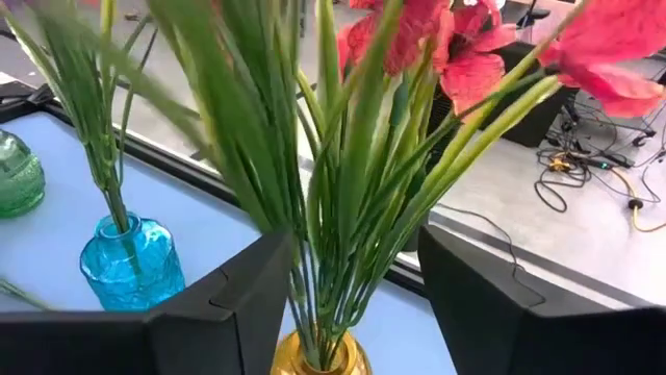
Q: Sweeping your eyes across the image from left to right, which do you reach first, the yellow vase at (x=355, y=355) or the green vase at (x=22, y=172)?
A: The green vase.
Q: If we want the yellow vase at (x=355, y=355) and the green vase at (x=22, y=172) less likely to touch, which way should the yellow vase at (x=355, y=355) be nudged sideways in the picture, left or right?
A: Right.
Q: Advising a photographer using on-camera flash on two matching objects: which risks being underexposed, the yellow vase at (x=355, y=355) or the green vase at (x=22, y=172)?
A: The green vase.
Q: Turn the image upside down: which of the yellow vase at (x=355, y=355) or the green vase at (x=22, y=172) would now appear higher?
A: The yellow vase.
